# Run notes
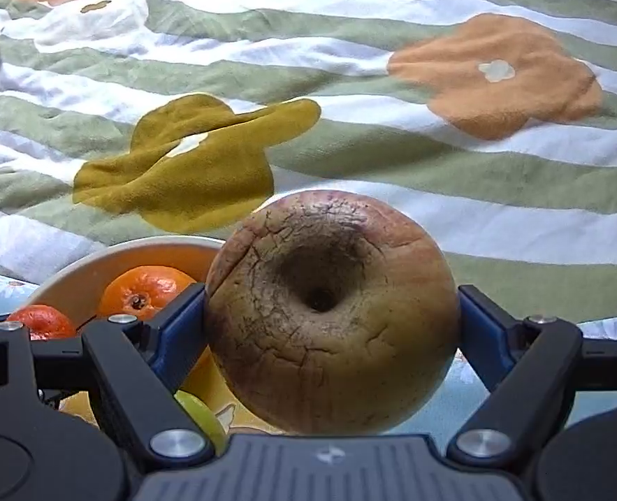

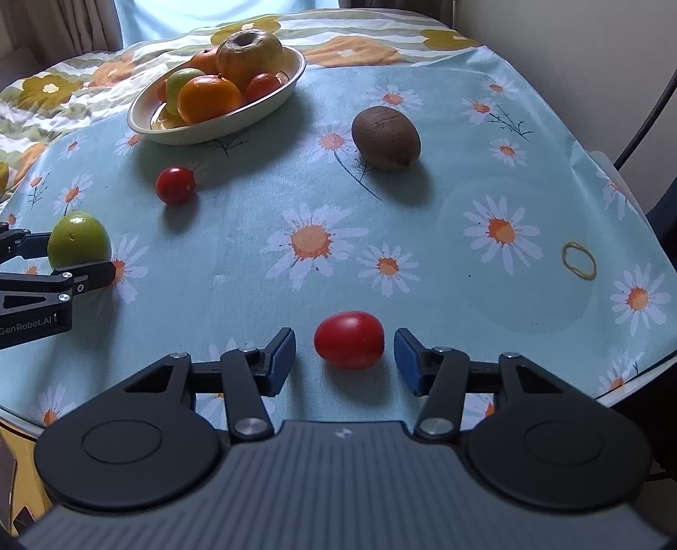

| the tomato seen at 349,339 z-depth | 12.9 cm. |
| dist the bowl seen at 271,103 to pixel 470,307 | 22.8 cm. |
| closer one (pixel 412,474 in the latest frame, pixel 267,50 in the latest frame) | Pixel 412,474 in the latest frame. |
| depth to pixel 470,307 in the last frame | 17.6 cm. |
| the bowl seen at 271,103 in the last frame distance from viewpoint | 24.8 cm. |
